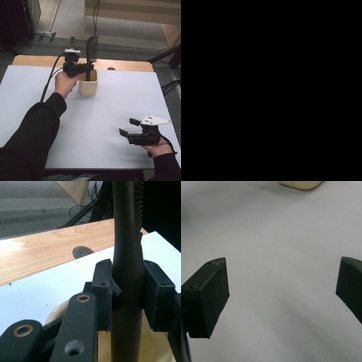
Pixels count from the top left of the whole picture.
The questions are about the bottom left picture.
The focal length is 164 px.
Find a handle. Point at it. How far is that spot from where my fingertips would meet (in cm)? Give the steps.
Where the fingertips would meet: pixel (123, 274), depth ~ 11.2 cm
Handle: pixel (128, 274), depth ~ 8.8 cm
Ahead = object depth - fingertip depth = 8.8 - 11.2 = -2.4 cm
Right of the fingertips ~ 0.1 cm
Down from the fingertips ~ 0.0 cm
Straight-line distance = sqrt(ahead**2 + right**2 + down**2) = sqrt((-2.4)**2 + 0.1**2 + 0.0**2) = 2.4 cm
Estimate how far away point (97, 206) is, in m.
1.39
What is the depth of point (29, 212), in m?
1.37
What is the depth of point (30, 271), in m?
0.27
